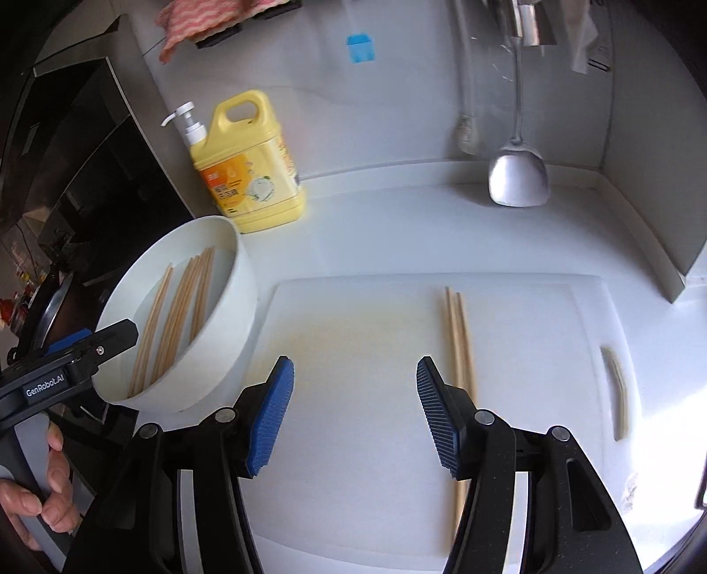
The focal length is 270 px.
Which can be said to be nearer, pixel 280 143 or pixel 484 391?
pixel 484 391

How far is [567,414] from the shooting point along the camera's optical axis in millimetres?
159

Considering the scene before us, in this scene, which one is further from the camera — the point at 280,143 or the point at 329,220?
the point at 329,220

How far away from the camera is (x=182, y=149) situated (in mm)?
356

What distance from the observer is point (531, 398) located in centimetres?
17.8

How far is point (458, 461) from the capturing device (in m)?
0.064

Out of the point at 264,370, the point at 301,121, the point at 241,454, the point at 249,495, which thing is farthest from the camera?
the point at 301,121

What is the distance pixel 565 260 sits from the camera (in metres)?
0.258

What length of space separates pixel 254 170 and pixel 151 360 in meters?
0.293

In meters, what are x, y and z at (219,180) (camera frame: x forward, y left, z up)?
(0.334, 0.199, 0.177)

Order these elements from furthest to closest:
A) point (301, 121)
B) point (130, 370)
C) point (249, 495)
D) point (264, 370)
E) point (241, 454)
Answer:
1. point (301, 121)
2. point (130, 370)
3. point (264, 370)
4. point (249, 495)
5. point (241, 454)

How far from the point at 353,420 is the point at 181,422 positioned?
0.204m

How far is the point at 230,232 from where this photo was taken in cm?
32.9

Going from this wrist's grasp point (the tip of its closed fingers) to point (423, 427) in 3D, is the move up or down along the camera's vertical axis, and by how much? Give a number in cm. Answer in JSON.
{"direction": "down", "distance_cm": 6.1}

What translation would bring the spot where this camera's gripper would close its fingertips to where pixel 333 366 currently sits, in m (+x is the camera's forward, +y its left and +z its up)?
(0.109, 0.021, -0.022)

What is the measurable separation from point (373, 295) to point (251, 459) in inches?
8.80

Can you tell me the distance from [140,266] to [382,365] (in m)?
0.416

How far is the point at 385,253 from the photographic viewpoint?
0.323 m

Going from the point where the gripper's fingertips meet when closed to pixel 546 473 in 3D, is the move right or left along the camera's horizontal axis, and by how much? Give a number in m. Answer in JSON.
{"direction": "right", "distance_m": 0.052}

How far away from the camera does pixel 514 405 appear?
0.589 feet

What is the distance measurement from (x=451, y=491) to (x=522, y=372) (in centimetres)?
11.2

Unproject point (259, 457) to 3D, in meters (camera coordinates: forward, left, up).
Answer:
(0.069, 0.029, -0.047)

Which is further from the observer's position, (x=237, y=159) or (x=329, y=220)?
(x=329, y=220)

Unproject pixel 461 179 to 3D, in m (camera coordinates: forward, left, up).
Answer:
(0.383, -0.170, 0.197)

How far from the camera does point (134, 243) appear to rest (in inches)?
17.90

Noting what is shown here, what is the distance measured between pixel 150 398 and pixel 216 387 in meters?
0.080

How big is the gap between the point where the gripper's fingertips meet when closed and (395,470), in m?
0.104
